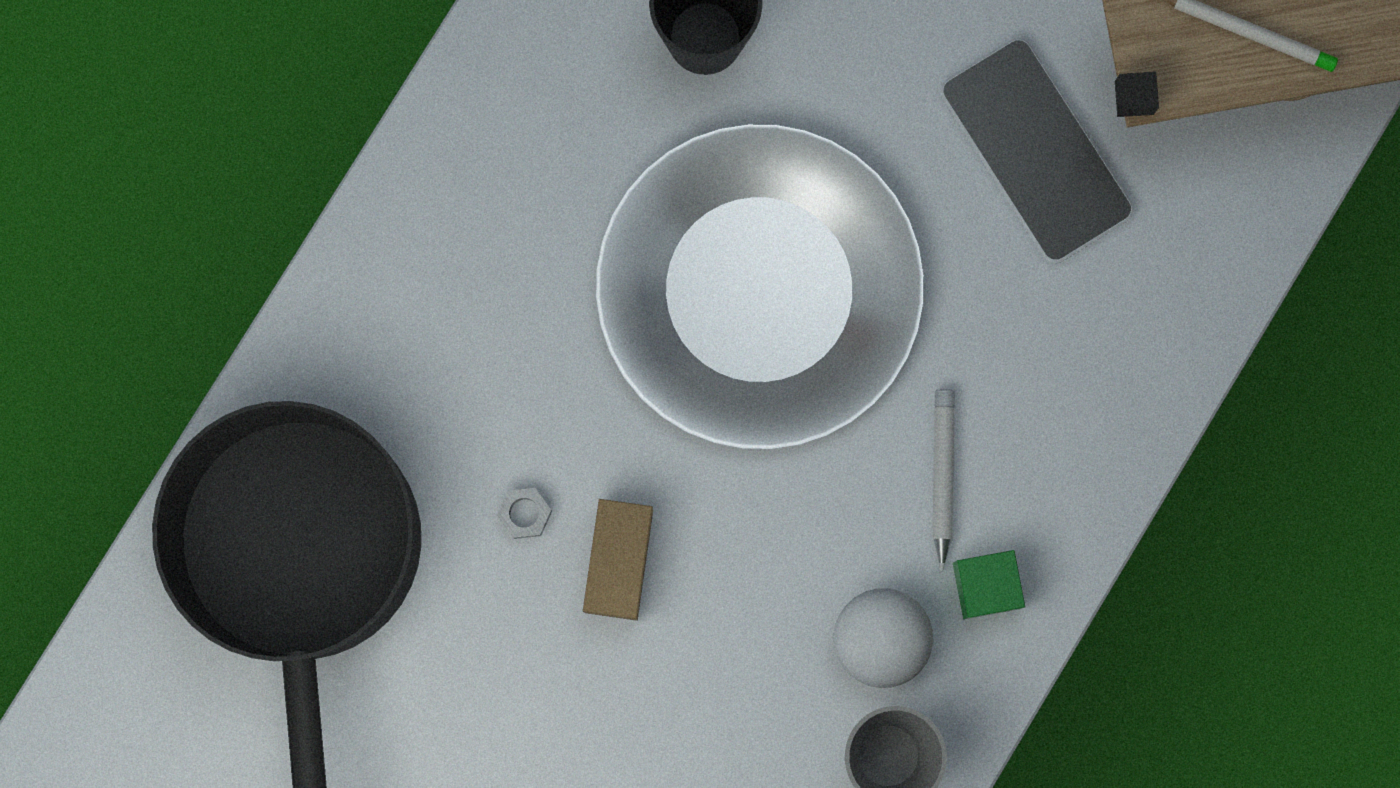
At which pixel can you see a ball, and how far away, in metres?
[883, 638], 2.018 metres

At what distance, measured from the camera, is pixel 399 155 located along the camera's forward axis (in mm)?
2118

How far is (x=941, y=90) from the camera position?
211.7 centimetres

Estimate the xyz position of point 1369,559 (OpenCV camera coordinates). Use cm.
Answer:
(60.7, 15.0, 277.7)

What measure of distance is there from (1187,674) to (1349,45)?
0.887 m

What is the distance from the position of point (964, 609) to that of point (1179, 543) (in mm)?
760

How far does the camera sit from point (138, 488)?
2.781 meters

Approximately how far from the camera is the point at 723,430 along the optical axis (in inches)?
81.91

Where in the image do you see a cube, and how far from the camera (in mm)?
(988, 584), 2049 mm

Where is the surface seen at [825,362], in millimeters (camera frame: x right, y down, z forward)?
(86, -22, 2098)

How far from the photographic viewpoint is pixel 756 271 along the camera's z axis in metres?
2.106

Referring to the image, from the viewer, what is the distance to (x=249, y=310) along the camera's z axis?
2.798m

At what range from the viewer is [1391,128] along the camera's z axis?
2819 millimetres

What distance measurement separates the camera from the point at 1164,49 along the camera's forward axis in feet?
6.634

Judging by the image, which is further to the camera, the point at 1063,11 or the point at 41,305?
the point at 41,305

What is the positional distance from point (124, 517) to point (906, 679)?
99.5 centimetres

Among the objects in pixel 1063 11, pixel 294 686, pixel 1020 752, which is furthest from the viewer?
pixel 1020 752

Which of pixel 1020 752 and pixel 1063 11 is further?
pixel 1020 752

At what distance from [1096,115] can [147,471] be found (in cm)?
105.2
